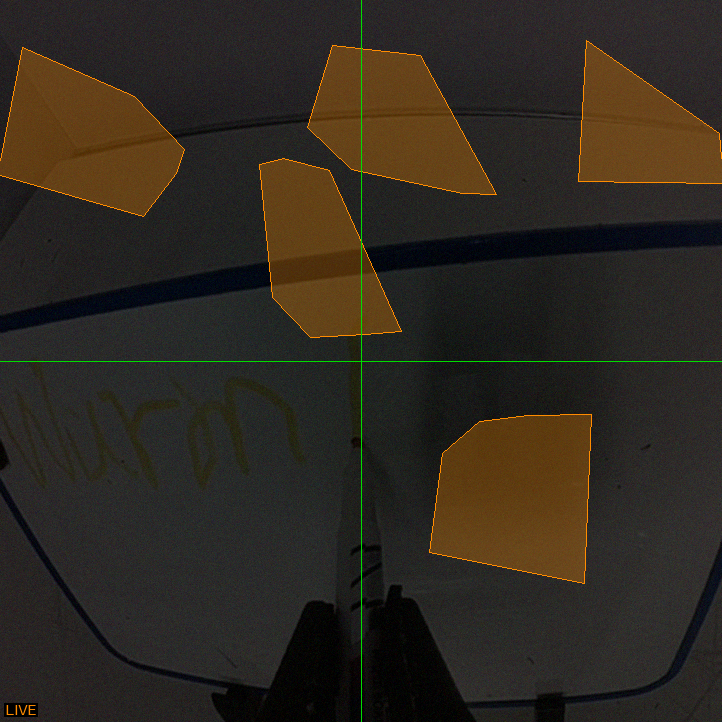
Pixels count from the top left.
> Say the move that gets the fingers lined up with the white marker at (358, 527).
left 2 millimeters and up 3 millimeters
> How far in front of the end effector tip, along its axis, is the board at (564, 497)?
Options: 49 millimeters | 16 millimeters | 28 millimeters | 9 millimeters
49 millimeters
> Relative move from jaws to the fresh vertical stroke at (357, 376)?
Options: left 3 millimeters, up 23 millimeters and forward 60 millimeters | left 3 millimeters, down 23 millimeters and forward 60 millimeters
left 3 millimeters, up 23 millimeters and forward 60 millimeters
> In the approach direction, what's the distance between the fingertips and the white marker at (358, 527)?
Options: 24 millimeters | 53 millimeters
24 millimeters
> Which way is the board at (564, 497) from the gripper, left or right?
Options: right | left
right
